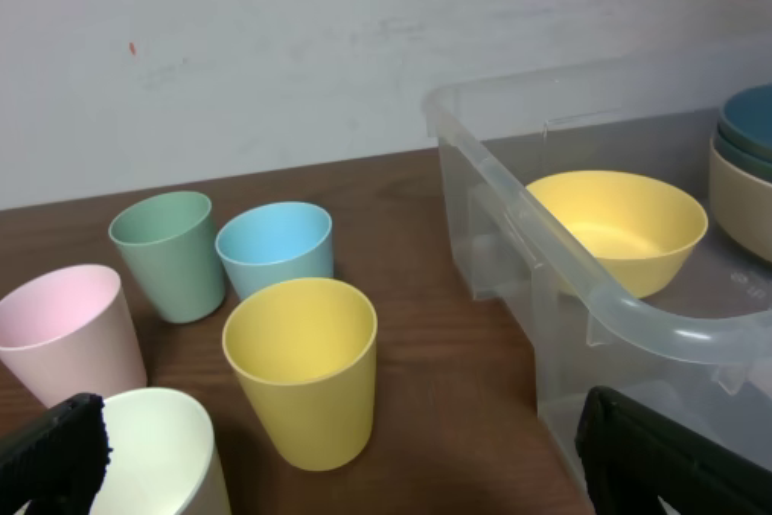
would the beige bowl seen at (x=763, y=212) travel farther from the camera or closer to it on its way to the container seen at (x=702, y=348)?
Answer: closer
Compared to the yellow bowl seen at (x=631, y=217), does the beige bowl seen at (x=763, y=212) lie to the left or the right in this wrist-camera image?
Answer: right
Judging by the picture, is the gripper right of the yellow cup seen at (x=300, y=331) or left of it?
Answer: right
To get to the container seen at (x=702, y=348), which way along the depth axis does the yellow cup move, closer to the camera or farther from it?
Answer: closer
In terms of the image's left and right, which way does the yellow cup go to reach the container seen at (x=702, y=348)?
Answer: right
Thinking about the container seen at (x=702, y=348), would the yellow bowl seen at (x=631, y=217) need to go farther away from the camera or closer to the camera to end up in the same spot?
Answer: closer
